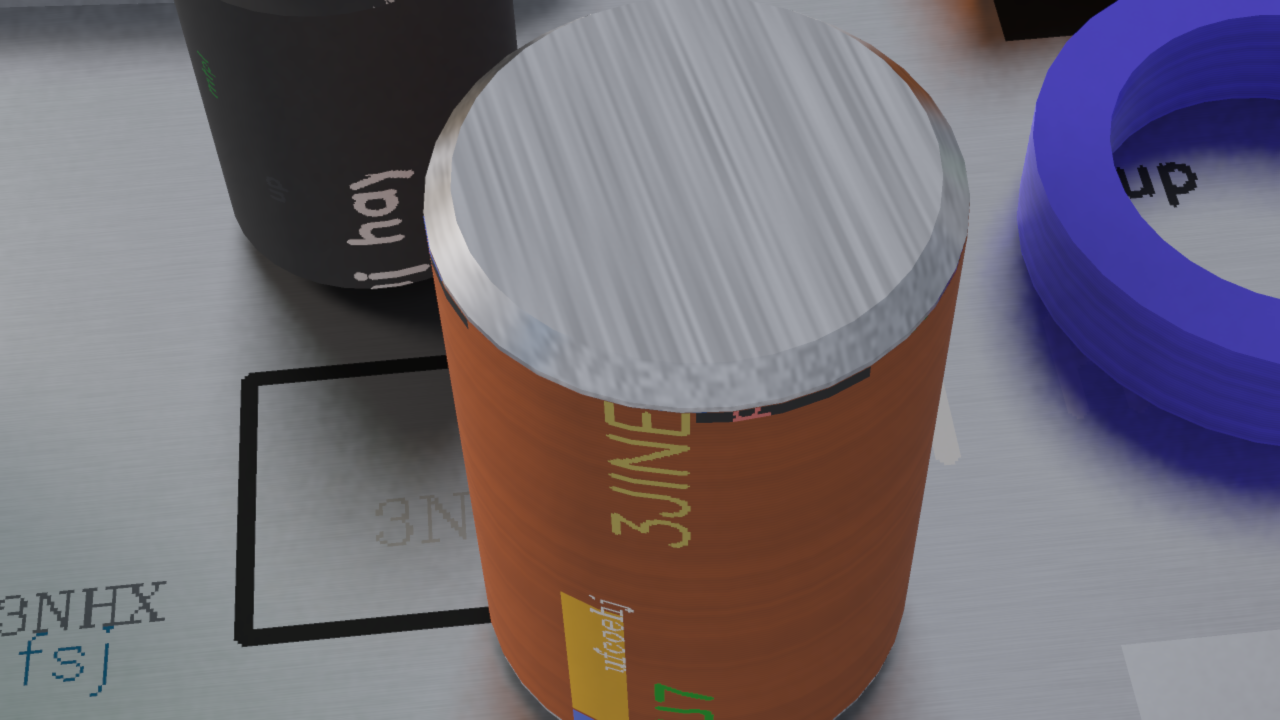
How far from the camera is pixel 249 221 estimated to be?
0.388m

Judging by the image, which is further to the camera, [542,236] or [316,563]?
[316,563]

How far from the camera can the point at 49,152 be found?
0.421 meters

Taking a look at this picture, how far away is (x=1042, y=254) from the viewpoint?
38.4 centimetres

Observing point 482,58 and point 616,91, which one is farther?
point 482,58

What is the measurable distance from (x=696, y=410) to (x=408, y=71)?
123 mm

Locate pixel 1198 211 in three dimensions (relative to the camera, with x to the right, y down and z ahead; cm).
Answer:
(11.4, -3.0, 40.4)

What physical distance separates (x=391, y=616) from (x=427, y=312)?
0.225 feet

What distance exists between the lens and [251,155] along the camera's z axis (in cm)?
36.6

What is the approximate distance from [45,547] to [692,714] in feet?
0.420

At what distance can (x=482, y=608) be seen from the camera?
0.352 m

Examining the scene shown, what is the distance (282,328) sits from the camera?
39.1 cm

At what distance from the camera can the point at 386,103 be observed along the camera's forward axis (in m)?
0.350

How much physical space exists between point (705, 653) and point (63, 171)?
0.196 meters

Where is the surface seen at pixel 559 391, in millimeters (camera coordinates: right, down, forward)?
(-10, 4, 252)

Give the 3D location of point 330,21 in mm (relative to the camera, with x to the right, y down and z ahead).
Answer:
(-52, -57, 332)

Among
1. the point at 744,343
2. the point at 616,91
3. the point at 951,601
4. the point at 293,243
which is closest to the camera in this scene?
the point at 744,343

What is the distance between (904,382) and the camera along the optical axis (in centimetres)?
26.3

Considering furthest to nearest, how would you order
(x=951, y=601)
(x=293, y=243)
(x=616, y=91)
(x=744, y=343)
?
(x=293, y=243)
(x=951, y=601)
(x=616, y=91)
(x=744, y=343)

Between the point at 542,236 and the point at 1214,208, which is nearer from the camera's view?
the point at 542,236

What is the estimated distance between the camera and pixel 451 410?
378mm

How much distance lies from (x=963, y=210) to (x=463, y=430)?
80 millimetres

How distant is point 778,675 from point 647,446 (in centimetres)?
6.8
